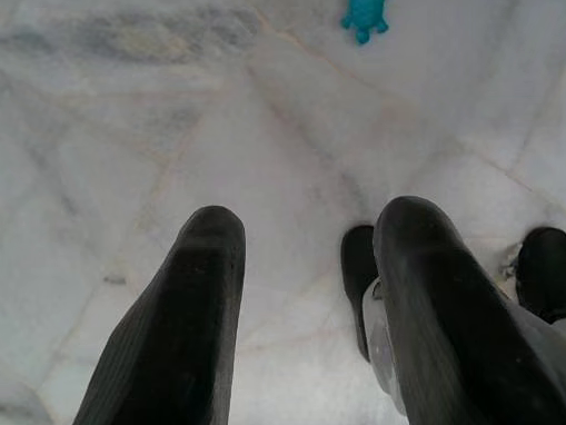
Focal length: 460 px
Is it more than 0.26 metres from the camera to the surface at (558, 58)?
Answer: yes
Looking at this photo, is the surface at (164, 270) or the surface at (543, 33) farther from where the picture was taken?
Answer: the surface at (543, 33)
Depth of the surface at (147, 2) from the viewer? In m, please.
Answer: approximately 0.645 metres
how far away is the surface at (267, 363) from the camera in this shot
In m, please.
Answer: approximately 0.653 metres
